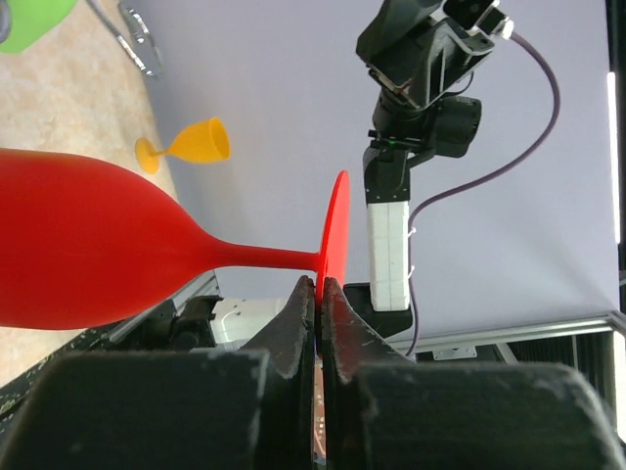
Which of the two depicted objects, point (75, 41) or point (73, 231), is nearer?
point (73, 231)

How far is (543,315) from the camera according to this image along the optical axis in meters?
0.891

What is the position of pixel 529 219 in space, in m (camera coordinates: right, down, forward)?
(0.466, -0.035, 0.835)

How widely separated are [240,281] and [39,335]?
20.49 inches

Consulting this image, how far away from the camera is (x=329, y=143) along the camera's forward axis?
2.806 feet

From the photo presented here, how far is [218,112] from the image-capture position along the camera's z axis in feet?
2.855

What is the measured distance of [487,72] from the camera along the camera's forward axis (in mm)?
763

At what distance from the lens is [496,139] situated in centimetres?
79.5

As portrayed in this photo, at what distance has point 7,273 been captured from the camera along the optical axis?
129mm

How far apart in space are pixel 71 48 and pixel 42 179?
0.643 meters

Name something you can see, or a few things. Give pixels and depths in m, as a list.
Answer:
- bowl (78,249): 0.135 m

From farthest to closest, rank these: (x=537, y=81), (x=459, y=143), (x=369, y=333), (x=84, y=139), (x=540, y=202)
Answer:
(x=540, y=202), (x=537, y=81), (x=84, y=139), (x=459, y=143), (x=369, y=333)

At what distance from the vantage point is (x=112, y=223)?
0.141 meters

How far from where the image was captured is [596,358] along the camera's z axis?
11.305 ft

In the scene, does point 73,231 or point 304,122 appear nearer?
point 73,231

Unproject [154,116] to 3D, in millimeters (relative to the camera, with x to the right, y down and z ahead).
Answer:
(-364, -266, 844)

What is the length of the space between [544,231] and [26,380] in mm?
954

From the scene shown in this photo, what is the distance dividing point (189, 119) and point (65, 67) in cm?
29.6
